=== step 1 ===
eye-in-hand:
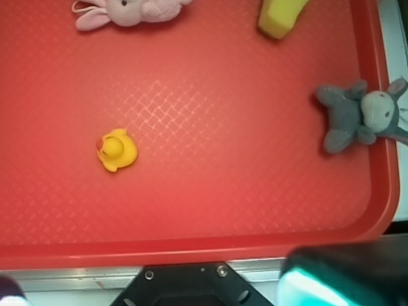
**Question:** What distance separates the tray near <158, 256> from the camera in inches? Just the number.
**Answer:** 10.2

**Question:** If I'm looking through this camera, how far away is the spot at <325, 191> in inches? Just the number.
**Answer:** 11.9

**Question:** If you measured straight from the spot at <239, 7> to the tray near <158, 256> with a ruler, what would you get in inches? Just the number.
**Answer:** 9.1

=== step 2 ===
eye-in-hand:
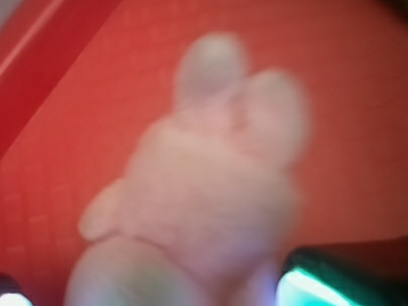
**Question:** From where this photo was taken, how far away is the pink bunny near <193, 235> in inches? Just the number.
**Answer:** 3.7

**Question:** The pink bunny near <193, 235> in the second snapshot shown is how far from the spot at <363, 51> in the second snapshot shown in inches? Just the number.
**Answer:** 3.0

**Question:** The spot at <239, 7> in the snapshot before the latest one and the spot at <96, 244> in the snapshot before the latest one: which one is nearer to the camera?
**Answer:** spot at <96, 244> in the snapshot before the latest one

